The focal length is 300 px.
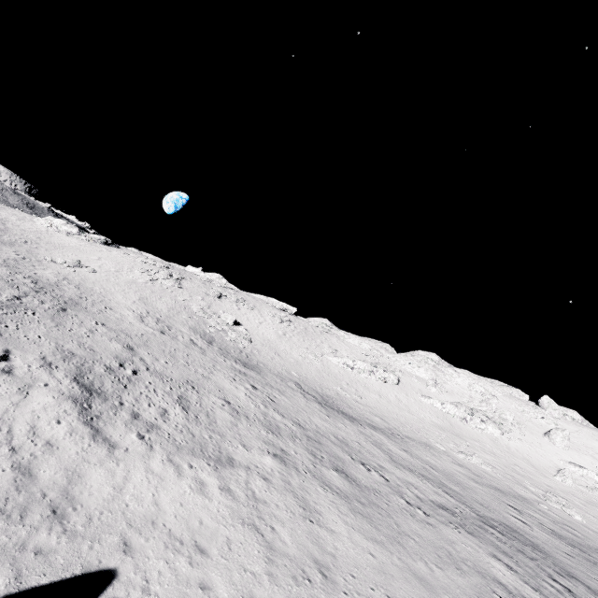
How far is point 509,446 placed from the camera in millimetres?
40906

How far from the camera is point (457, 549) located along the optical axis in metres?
13.7

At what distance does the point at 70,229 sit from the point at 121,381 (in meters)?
52.0

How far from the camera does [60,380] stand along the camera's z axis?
14.5 metres

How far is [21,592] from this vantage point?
6.45 meters

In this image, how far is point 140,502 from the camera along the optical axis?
395 inches

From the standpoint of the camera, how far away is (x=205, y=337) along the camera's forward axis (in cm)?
3603

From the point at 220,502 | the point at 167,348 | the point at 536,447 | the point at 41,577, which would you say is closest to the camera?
the point at 41,577

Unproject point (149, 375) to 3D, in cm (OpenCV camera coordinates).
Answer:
(-962, 488, 1917)

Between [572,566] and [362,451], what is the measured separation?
41.8 feet

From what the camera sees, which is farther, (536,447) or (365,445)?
(536,447)

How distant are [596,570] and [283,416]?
21.5m

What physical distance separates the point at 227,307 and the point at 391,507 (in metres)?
39.6

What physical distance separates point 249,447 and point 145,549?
25.4ft

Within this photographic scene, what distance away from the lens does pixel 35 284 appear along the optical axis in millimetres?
26438

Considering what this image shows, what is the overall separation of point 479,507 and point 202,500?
66.2ft

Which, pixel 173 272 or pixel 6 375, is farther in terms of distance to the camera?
pixel 173 272

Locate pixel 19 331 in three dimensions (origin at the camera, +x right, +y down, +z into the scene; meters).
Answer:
(-15.90, 1.83, 16.98)

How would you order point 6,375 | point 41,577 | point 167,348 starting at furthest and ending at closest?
point 167,348, point 6,375, point 41,577

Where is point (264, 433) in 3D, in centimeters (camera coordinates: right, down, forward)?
(-207, 816, 1819)

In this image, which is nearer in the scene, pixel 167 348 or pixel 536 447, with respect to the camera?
pixel 167 348

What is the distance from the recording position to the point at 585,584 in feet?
50.4

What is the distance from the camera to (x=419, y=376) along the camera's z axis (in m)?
57.6
